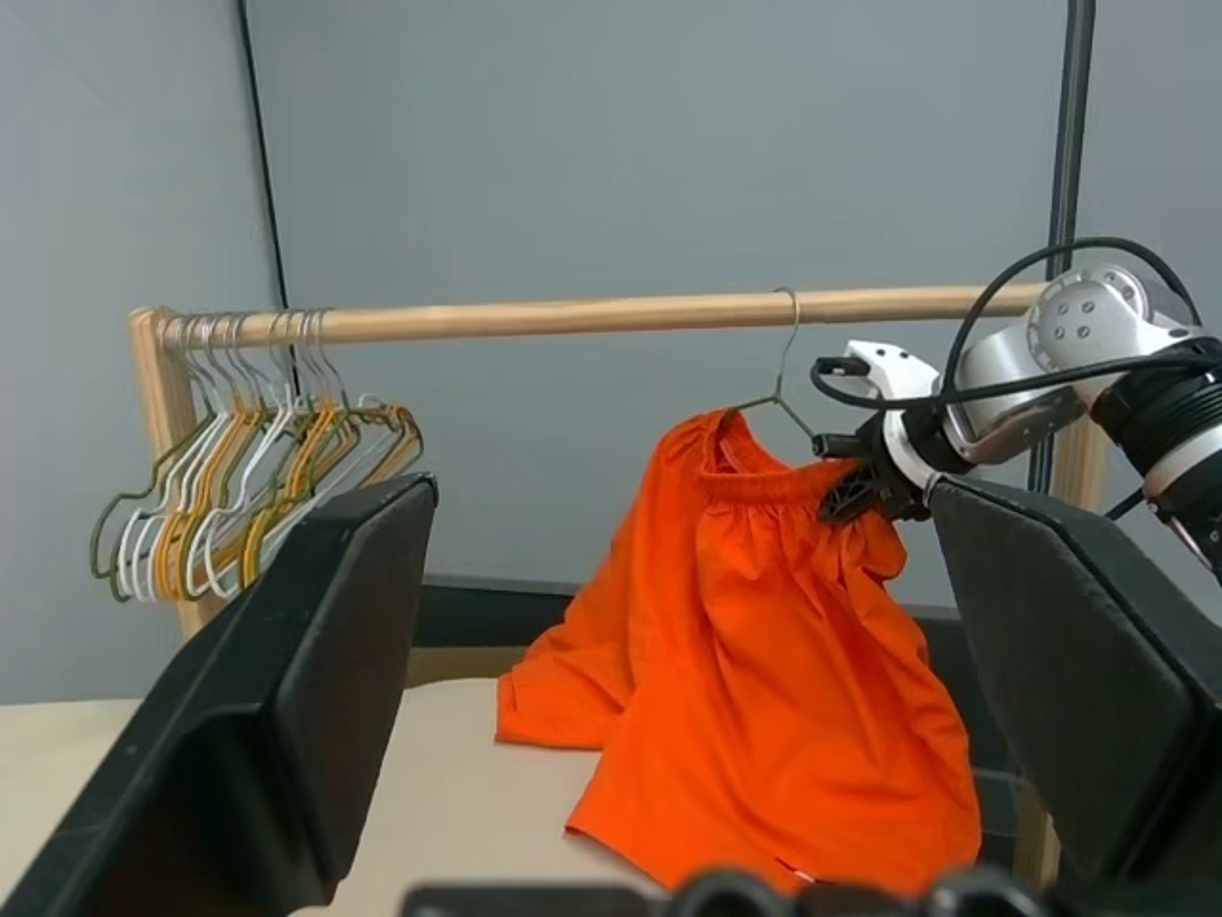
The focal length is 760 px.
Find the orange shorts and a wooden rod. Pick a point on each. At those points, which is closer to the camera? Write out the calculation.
Orange shorts: at (764, 652), depth ≈ 55.9 cm
Wooden rod: at (575, 316), depth ≈ 62.5 cm
Depths: 55.9 < 62.5
Closer to the camera: orange shorts
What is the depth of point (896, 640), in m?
0.51
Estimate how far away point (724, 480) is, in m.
0.62
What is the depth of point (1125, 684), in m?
0.07
